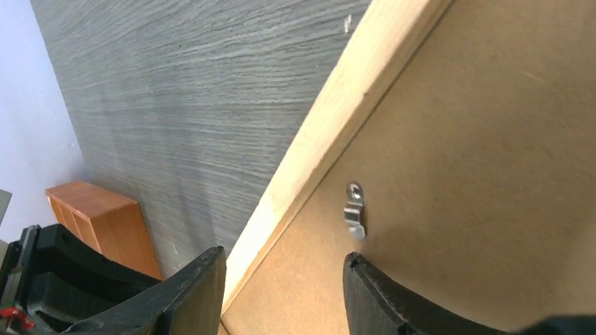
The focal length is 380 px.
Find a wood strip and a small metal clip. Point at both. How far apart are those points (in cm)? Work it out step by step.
Wood strip: pixel (398, 21), depth ≈ 9.8 cm
Small metal clip: pixel (355, 193), depth ≈ 14.5 cm
Gap in the image plane ≈ 4.3 cm
Depth gap = 14.5 − 9.8 = 4.7 cm
Straight-line distance = √(gap in the image plane² + depth gap²) = √(4.3² + 4.7²) = 6.4 cm
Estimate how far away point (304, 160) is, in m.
0.144
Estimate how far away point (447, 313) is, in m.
0.084
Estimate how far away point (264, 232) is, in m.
0.187
